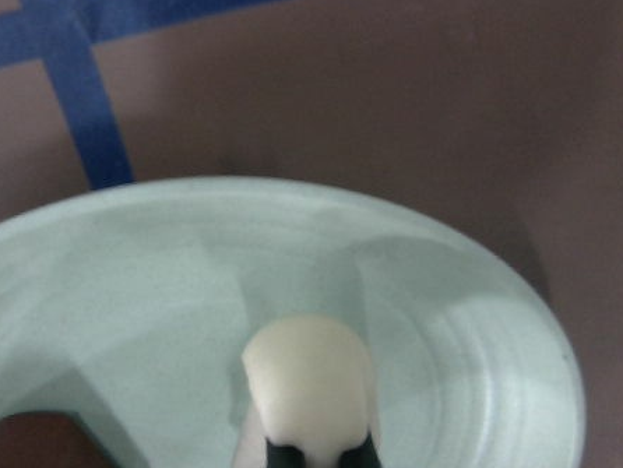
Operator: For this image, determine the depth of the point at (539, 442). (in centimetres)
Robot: About 18.6 centimetres
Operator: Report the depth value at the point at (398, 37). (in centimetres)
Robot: About 13.6 centimetres
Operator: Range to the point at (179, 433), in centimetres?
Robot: About 18.1 centimetres
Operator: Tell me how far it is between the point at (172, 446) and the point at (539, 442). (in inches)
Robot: About 4.0 inches
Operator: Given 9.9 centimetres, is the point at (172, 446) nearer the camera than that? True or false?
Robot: False
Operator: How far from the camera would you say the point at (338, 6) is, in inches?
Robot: About 5.1 inches
